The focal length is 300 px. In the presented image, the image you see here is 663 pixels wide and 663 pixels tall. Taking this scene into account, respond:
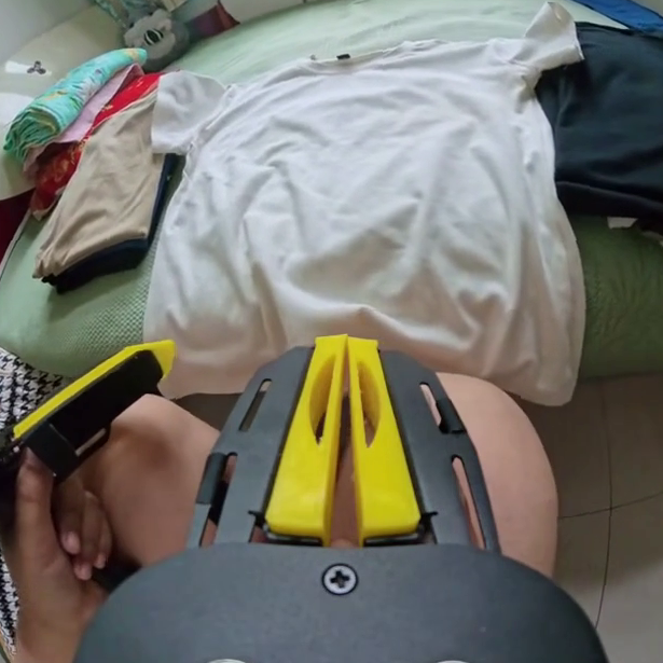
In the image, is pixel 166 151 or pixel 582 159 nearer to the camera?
pixel 582 159

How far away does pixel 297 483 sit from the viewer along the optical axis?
0.07 metres

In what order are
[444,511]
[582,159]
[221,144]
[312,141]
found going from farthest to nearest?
[221,144], [312,141], [582,159], [444,511]

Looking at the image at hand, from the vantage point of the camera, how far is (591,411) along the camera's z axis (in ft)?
1.68

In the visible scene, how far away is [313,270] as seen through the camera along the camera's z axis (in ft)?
0.83

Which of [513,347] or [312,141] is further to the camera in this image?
[312,141]

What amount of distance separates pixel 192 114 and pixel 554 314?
0.58 metres

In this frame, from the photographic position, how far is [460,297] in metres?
0.22

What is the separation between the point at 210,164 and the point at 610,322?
502 millimetres

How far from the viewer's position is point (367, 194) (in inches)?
10.34

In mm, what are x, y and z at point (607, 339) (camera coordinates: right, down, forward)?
(237, 2, 192)

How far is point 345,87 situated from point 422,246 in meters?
0.33

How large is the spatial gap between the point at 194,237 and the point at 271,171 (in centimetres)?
11.8

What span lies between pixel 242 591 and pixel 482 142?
13.73 inches

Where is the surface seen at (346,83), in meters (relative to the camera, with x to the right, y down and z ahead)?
(0.017, -0.376, 0.372)

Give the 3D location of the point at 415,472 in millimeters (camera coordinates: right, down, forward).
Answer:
(20, 34, 67)

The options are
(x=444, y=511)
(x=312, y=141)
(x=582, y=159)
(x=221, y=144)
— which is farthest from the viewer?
(x=221, y=144)

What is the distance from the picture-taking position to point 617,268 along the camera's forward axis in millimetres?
176

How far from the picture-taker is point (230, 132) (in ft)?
1.33

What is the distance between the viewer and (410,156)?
0.877 feet

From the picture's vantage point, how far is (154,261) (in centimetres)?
36.6

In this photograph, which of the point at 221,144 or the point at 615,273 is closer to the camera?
the point at 615,273

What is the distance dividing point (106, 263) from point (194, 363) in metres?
0.24
